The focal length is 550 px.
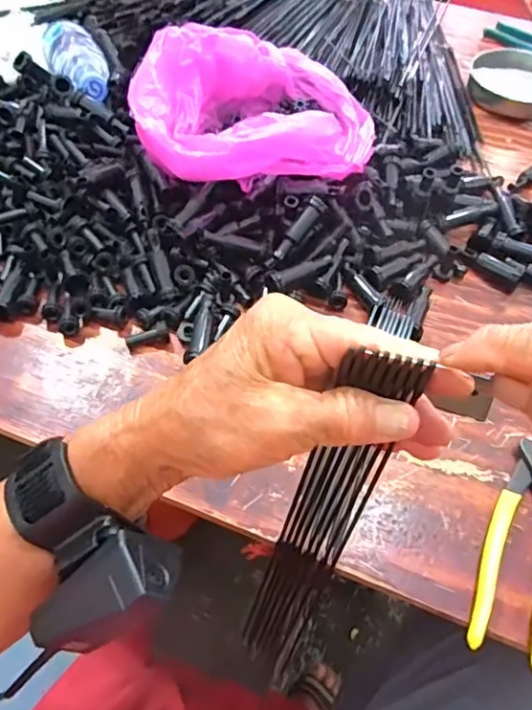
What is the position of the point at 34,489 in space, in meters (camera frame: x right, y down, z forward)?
(-0.103, 0.060, 0.245)

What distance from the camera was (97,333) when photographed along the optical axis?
49.5 centimetres

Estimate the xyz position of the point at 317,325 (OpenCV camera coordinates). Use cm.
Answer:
(2.1, -1.2, 22.8)

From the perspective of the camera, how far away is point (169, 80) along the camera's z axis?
527 millimetres

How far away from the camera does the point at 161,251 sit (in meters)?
0.50

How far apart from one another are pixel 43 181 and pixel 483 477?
49.2 cm

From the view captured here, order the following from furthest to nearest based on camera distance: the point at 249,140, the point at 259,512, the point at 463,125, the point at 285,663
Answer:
the point at 285,663 > the point at 463,125 > the point at 249,140 > the point at 259,512

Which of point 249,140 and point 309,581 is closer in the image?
point 249,140

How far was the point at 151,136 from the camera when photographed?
0.50 meters

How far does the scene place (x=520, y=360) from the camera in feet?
0.63

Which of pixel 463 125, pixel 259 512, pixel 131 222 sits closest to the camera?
pixel 259 512

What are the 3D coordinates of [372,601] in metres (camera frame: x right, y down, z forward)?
(0.196, 0.452, 1.014)

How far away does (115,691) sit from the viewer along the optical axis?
1.667 feet

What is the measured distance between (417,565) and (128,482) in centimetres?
24.6

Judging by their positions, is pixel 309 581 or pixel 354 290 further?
pixel 309 581

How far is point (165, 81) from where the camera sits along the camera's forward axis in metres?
0.52

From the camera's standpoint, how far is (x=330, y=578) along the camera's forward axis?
40.73 inches

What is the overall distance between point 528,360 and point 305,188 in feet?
1.25

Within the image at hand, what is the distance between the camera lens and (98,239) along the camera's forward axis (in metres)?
0.52

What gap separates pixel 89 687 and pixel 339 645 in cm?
62.9

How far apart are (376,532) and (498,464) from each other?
11.5 centimetres

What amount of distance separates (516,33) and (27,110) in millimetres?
689

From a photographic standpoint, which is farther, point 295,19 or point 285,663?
point 285,663
